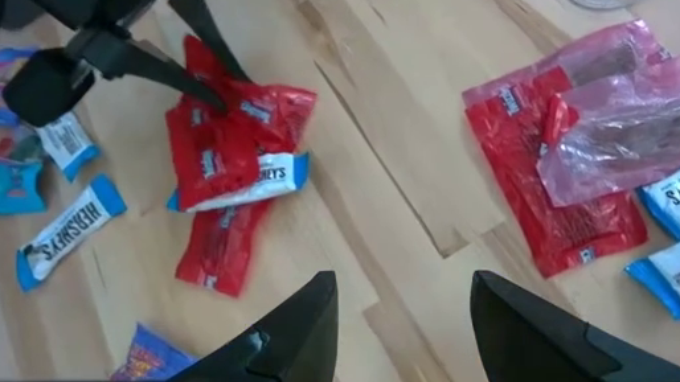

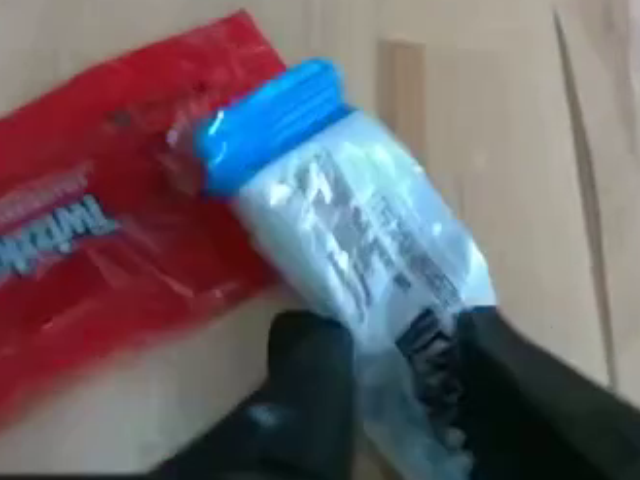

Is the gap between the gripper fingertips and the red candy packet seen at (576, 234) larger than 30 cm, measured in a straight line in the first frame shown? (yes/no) No.
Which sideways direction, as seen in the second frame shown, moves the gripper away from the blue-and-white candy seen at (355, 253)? right
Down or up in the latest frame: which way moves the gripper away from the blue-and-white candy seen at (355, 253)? down
